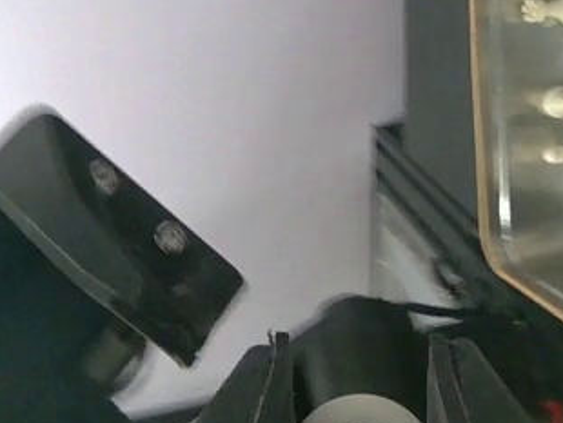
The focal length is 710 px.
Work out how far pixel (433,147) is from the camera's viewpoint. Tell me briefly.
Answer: It's roughly 0.550 metres from the lens.
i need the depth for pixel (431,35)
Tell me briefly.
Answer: Depth: 0.516 metres.
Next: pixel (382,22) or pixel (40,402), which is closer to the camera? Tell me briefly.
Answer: Pixel (40,402) sits closer.
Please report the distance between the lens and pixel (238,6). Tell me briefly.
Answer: Roughly 0.614 metres from the viewpoint.
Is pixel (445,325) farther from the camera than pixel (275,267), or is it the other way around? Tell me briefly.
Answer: Pixel (275,267) is more distant.
